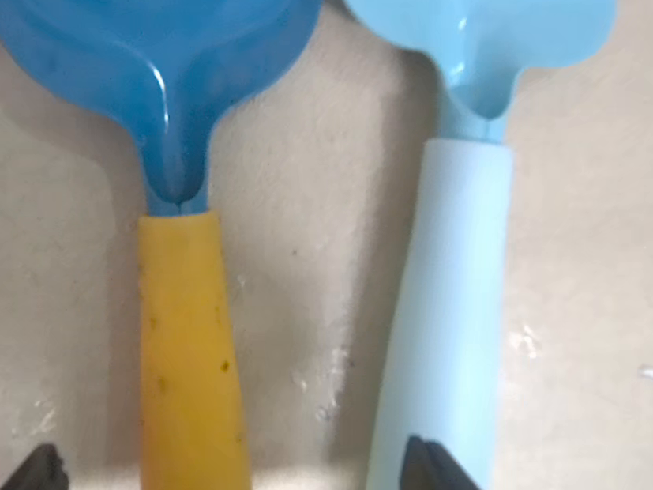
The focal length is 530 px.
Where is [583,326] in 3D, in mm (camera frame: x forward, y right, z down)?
(139, 58, 17)

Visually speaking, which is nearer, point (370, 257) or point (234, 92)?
point (234, 92)

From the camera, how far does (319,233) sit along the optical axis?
0.119 meters

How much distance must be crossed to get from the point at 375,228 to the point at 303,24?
1.75 inches

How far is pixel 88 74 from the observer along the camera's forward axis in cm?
9.3

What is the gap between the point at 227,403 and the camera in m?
0.104

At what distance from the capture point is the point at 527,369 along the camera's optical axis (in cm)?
13.8

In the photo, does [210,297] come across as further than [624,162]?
No

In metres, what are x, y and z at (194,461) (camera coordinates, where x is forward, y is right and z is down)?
(0.101, -0.025, 0.037)

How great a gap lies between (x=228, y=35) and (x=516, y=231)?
0.077m

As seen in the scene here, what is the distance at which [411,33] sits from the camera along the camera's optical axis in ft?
0.360

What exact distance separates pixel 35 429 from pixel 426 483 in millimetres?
80

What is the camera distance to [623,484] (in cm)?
15.0

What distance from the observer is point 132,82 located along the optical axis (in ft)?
0.312

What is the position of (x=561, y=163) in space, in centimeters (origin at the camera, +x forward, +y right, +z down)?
(13.0, 5.2, -1.8)

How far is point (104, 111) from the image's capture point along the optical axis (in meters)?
0.095

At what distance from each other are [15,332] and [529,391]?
117 millimetres

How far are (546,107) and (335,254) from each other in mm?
57

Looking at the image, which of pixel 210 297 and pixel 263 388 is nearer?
pixel 210 297

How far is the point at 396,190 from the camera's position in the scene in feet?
0.399

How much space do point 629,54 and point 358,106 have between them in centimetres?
6.4
